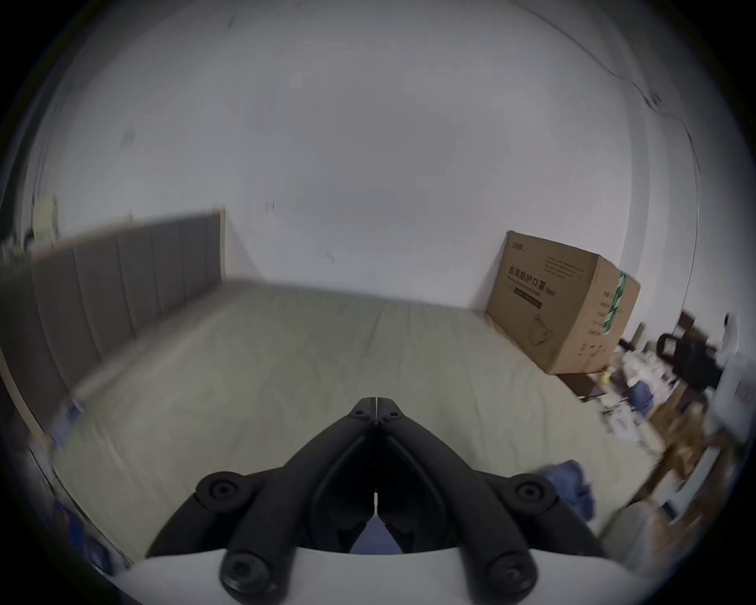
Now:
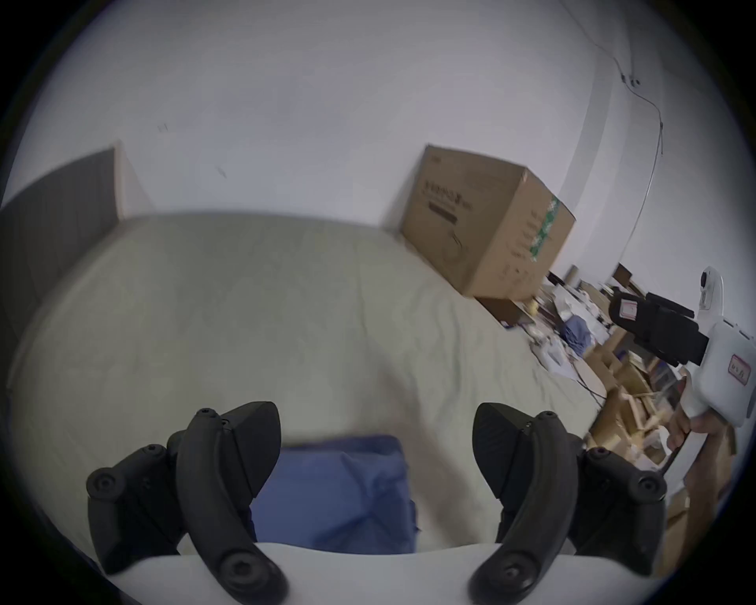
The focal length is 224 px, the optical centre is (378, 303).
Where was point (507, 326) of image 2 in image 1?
[583, 399]
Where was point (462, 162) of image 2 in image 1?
[542, 249]
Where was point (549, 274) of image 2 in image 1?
[620, 341]
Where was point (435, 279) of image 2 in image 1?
[524, 360]
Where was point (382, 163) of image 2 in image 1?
[471, 250]
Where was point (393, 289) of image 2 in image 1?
[493, 372]
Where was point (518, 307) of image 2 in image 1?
[592, 379]
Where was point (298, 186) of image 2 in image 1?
[399, 271]
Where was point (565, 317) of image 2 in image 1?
[632, 383]
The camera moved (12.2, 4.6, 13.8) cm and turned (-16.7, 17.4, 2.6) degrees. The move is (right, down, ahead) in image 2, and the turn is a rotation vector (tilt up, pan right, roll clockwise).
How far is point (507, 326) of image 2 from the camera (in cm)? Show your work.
In image 1: (583, 399)
Lens distortion: too large to triangulate
Depth by eye: about 68.4 cm
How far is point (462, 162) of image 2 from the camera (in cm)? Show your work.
In image 1: (542, 249)
Lens distortion: too large to triangulate
Depth by eye: about 75.0 cm
